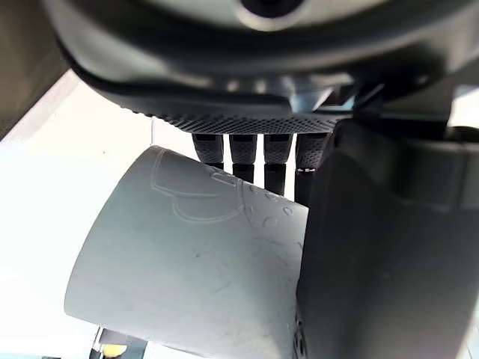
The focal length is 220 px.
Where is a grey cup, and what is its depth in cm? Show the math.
Location: (195, 262)
Edges: (94, 224), (295, 291)
Apparent size = sqrt((295 - 94)^2 + (291 - 224)^2) = 212 px
Physical size ≈ 6.3 cm
Distance = focal length * physical size / apparent size = 220 * 6.3 / 212 = 6.5 cm
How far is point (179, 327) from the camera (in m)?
0.07
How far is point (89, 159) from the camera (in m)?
0.32
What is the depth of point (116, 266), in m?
0.06
